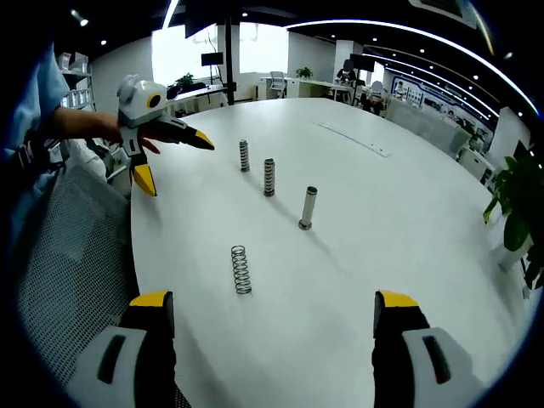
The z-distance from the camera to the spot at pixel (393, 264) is 184 millimeters.
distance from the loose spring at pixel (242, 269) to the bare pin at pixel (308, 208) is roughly 99 millimeters
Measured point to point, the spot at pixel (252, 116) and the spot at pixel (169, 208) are 499 millimeters apart.
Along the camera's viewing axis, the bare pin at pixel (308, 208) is 204 millimeters out.
